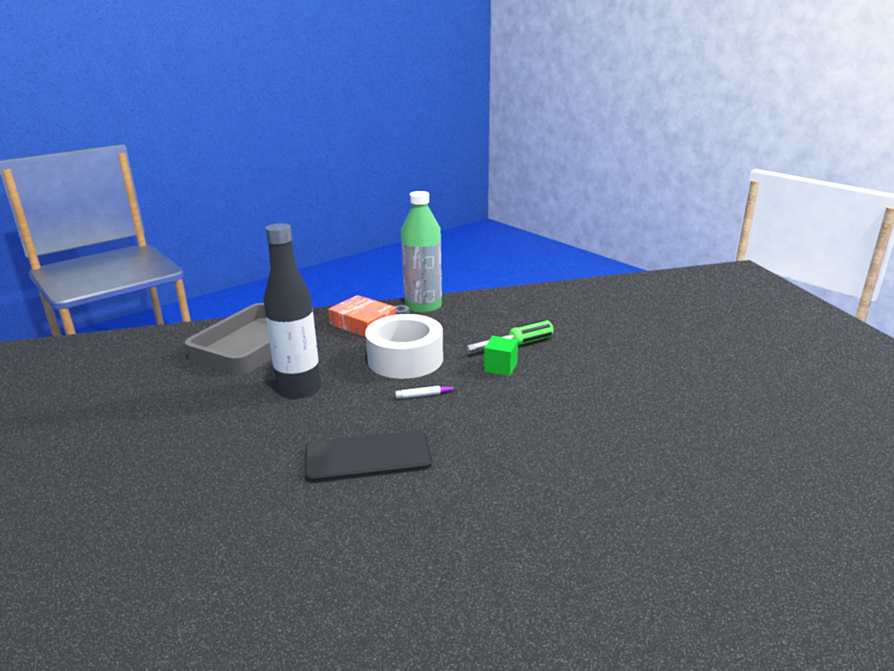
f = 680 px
If you stretched a string from the block at (501,356) straight to the roll of tape at (407,353), how long would it be? Roughly is fine. 13 cm.
If you stretched a string from the tray at (234,342) straight to the bottle at (290,320), how long would it be? Roughly is fine. 24 cm.
Planning a pinch grasp on the roll of tape at (407,353): how wide is it? Roughly is fine. 11 cm.
What's the end-to-end length of the bottle at (290,320)? Roughly is fine. 24 cm.
What width must the gripper clear to close on the bottle at (290,320)? Roughly is fine. 6 cm.
Which object, the tray at (234,342) or the bottle at (290,320), has more distance to the camera? The tray.
